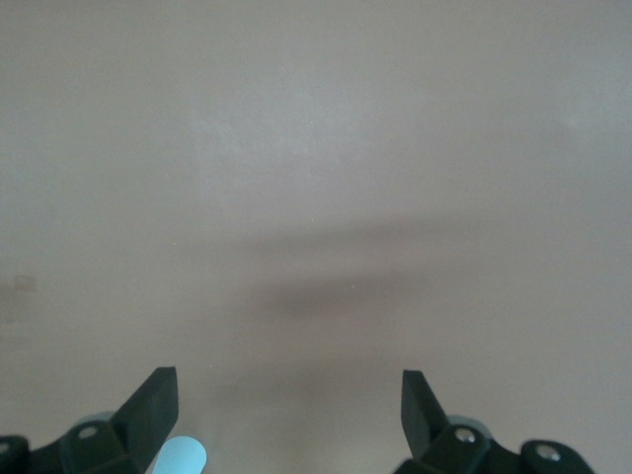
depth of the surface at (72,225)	55.7 cm
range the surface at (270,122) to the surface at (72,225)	32.7 cm
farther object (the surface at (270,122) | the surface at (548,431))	The surface at (548,431)
